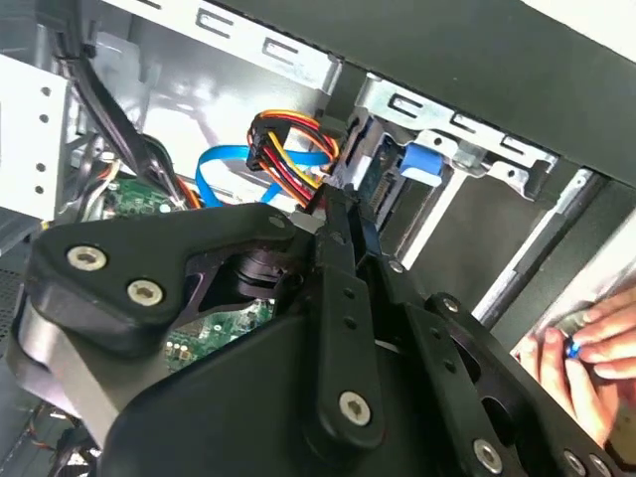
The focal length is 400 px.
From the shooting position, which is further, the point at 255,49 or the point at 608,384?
the point at 608,384

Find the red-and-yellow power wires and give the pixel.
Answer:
(282, 152)

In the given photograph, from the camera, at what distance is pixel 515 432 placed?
89 millimetres

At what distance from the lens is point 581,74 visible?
0.131 metres

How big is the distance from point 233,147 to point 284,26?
80mm

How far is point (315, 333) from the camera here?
77mm

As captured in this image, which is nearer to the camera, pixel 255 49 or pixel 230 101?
pixel 255 49

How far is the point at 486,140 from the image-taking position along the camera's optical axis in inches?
5.78

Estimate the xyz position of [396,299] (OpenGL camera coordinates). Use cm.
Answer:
(2.2, -1.7, -10.7)

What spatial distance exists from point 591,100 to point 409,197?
73 millimetres

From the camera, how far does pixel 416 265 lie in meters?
0.306

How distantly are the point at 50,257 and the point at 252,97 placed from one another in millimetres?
256

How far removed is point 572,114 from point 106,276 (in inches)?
6.04

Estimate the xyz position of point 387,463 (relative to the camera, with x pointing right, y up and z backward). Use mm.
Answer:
(11, -37, -63)

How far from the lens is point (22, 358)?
74 millimetres

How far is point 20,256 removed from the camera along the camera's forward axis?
1.077 ft

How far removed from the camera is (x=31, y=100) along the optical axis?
14.1 cm
